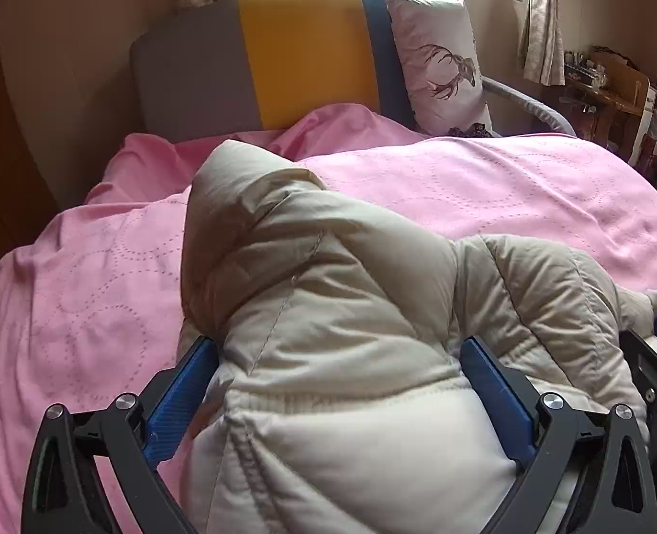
So how far away from us is pixel (365, 446) in this picture? (in centimetres)
Answer:
8 centimeters.
what's the gap in depth from pixel (414, 413) to pixel (496, 117)
(in centimetres)
Answer:
94 centimeters.
Tell me how far into the scene the beige quilted puffer jacket at pixel (330, 303) sits, measured from the camera. (in centimetres)
Answer:
12 centimeters.
Give the 3D distance separating the beige quilted puffer jacket at pixel (330, 303) and pixel (526, 364). (in centimetres)
Answer:
10 centimeters.
how far away is pixel (194, 38) from the camera in this shot
(in centimetres)
Answer:
62 centimeters.
